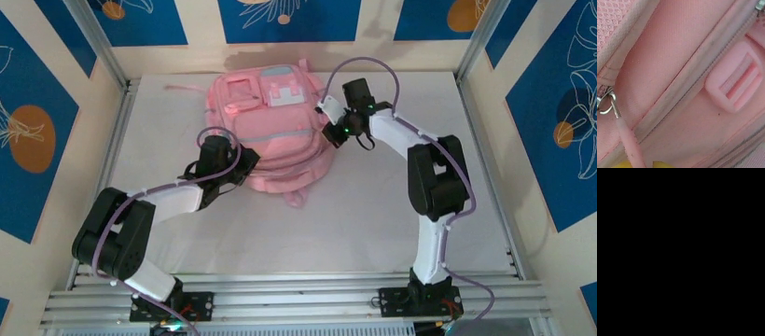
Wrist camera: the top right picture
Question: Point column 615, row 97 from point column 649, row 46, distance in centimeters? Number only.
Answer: 2.6

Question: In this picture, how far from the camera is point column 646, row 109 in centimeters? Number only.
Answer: 9.6

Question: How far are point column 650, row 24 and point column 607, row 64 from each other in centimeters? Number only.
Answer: 2.5

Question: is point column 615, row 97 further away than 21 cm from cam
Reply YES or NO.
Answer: NO

